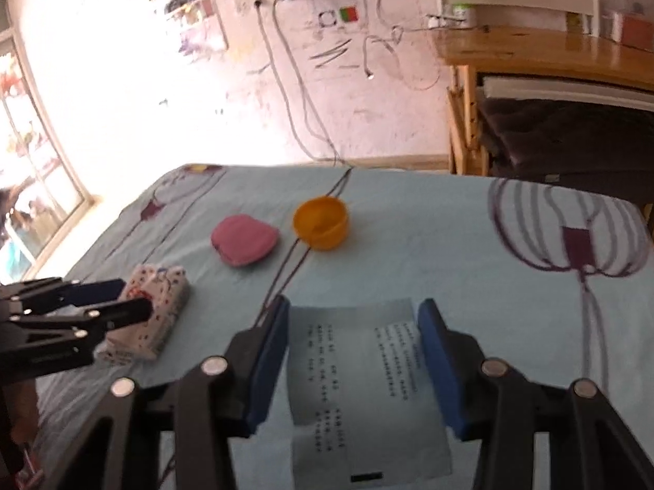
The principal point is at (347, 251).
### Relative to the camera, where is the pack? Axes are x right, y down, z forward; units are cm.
-13.7, 5.2, 19.8

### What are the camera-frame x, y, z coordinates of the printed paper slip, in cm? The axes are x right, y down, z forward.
0.3, 5.4, 9.1

